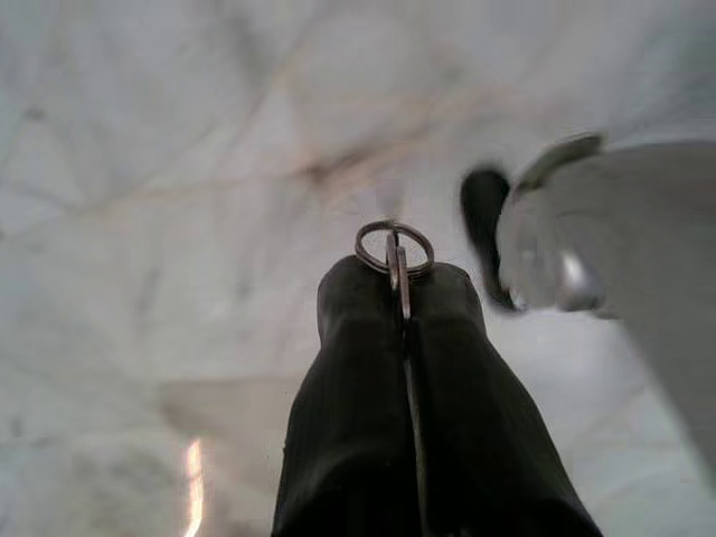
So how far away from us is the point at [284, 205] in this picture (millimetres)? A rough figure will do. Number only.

636

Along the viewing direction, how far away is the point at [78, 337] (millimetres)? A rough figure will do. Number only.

827

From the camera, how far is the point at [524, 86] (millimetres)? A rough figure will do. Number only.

547

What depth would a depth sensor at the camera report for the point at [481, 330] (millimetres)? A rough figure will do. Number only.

73

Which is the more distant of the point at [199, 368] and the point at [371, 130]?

point at [199, 368]

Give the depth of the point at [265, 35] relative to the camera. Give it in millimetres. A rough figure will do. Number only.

577

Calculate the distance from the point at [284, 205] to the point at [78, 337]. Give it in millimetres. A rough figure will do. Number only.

501

